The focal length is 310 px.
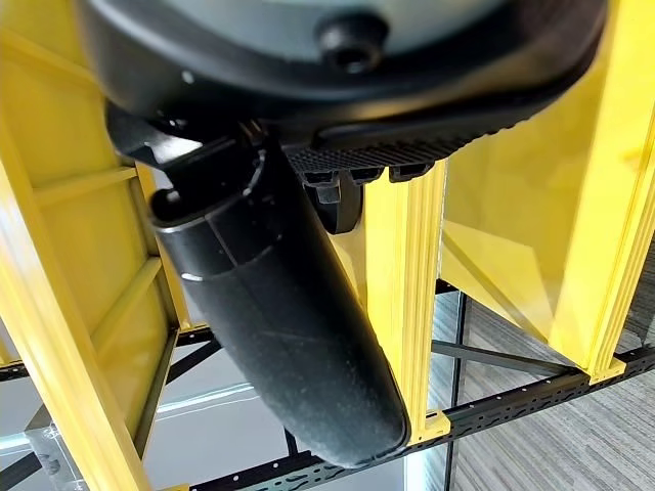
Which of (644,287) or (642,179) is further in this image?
(644,287)

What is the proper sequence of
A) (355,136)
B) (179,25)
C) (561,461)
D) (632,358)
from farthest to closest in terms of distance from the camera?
(561,461) → (632,358) → (355,136) → (179,25)

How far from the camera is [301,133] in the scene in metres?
0.060

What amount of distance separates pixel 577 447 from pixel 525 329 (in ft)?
1.452

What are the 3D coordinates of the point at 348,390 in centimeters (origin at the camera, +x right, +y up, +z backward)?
(0.5, -3.6, -8.0)

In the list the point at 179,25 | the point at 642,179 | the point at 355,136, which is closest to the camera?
the point at 179,25

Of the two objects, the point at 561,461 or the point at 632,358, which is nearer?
the point at 632,358

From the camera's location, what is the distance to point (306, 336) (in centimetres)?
7.1

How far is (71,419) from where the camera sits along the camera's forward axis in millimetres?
320

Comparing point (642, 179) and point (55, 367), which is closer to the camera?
point (55, 367)

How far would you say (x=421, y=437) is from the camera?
18.85 inches

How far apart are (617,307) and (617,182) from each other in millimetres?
197

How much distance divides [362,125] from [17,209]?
1.067ft

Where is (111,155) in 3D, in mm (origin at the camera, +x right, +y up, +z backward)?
(-391, 175, -552)

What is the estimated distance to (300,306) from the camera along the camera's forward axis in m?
0.068

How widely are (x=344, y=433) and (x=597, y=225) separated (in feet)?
1.955

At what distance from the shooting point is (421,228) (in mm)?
355

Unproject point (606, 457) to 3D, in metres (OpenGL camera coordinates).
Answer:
(0.677, -0.500, -0.731)

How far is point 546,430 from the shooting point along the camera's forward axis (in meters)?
0.886

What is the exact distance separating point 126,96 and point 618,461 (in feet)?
3.609

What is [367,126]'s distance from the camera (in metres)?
0.059

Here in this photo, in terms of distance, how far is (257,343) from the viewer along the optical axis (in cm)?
7.0
